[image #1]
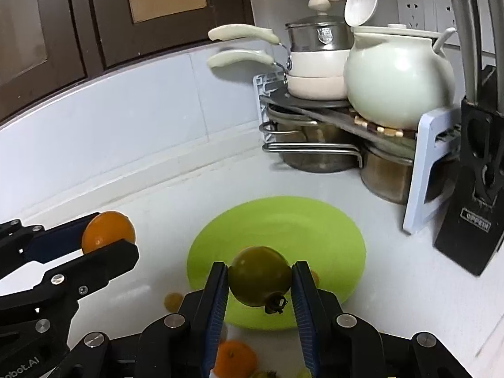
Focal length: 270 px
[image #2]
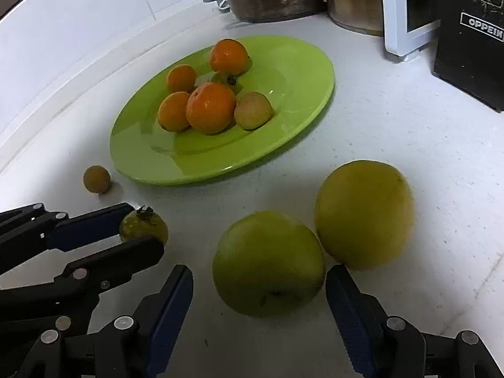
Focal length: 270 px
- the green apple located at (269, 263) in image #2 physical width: 4.8 cm
